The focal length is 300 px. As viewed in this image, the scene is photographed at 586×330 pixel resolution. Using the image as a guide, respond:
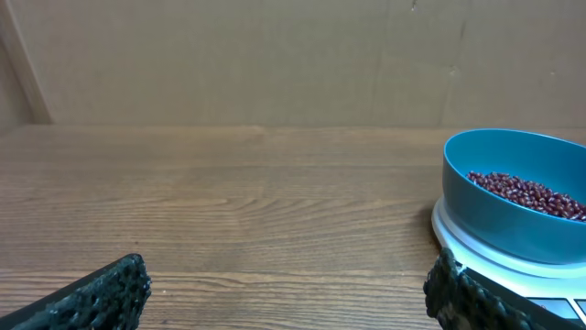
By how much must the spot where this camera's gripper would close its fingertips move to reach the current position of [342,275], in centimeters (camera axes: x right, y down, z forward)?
(4.9, 7.4, 19.7)

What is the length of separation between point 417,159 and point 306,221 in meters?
0.25

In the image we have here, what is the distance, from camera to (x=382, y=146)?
53.6cm

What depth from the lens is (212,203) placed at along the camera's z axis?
0.39 metres

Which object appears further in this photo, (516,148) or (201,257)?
(516,148)

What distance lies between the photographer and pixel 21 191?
404 mm

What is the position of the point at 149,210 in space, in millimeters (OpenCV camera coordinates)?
(-182, 56, 373)

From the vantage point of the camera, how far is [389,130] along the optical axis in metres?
0.60

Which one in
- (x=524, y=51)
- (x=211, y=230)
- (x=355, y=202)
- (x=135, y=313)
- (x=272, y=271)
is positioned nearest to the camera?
(x=135, y=313)

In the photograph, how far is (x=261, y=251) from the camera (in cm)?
31.8

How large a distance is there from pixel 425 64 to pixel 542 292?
432mm

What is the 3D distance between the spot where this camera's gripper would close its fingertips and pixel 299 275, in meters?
0.21

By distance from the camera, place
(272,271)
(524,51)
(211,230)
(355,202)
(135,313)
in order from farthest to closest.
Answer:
1. (524,51)
2. (355,202)
3. (211,230)
4. (272,271)
5. (135,313)

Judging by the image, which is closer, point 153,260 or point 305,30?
point 153,260

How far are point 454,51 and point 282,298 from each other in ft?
1.75

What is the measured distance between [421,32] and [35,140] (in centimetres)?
73.1

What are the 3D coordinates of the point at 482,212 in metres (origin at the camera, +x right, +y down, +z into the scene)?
(0.163, 0.040, 0.255)

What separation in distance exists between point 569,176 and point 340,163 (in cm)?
27.8

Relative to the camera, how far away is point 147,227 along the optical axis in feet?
1.14

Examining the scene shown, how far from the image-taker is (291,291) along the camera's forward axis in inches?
10.88

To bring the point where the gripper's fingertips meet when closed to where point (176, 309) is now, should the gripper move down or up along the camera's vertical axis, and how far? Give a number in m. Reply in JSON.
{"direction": "down", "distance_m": 0.092}

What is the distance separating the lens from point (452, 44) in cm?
54.3

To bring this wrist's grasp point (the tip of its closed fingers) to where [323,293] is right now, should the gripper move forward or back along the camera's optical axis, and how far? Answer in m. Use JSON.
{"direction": "forward", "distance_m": 0.180}

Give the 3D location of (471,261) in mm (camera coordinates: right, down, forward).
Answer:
(169, 92, 282)

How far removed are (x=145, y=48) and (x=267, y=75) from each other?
23.0 centimetres

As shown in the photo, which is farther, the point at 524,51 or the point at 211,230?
the point at 524,51

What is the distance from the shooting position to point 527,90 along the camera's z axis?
585 millimetres
